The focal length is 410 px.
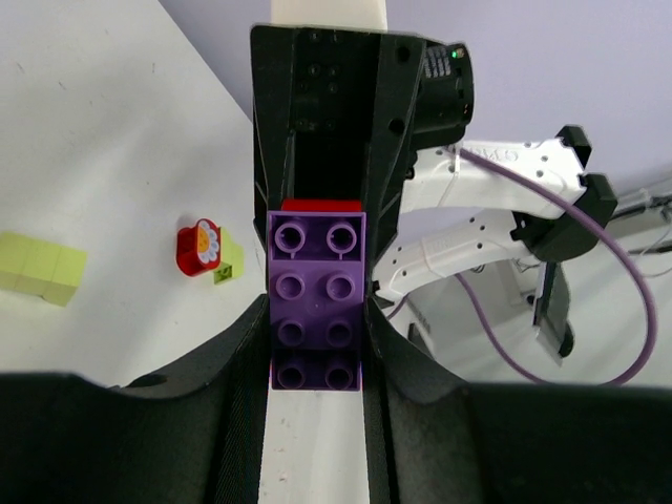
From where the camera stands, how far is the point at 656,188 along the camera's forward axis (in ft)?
2.50

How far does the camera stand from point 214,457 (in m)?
0.07

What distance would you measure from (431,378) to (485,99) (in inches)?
27.40

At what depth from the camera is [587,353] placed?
115.6 centimetres

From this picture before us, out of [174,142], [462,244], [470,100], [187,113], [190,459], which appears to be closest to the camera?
[190,459]

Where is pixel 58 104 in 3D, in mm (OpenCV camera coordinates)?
(-271, -147, 399)

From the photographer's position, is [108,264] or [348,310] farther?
[108,264]

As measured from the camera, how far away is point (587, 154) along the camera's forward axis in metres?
0.40

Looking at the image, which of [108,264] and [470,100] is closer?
[470,100]

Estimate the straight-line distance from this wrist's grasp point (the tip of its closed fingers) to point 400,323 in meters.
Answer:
0.90

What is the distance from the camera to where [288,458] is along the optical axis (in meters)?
0.51

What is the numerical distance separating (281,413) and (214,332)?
14.4cm

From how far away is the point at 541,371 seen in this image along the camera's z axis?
1339mm

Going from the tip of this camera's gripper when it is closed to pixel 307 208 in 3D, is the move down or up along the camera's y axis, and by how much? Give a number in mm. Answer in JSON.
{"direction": "up", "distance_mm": 32}

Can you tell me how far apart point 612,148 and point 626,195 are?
12.0cm

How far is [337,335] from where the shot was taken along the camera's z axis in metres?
0.13

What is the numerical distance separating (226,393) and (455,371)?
1434 millimetres

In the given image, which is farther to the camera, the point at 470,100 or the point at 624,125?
the point at 624,125

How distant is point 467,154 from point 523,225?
14.3 centimetres

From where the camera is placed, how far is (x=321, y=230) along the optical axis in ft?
0.42

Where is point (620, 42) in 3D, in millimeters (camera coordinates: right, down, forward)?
(420, -312, 598)

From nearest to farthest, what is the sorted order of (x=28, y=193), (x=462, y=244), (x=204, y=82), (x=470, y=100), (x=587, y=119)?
(x=470, y=100) → (x=28, y=193) → (x=462, y=244) → (x=204, y=82) → (x=587, y=119)

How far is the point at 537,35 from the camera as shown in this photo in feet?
1.97

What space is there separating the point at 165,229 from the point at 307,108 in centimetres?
31.8

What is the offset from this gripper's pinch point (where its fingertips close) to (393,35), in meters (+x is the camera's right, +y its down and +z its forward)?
(0.032, -0.116, 0.033)

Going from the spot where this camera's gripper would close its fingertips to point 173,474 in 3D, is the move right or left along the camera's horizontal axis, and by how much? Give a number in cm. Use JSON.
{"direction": "left", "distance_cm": 1.8}

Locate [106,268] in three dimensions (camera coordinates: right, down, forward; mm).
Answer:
(-217, 13, 388)
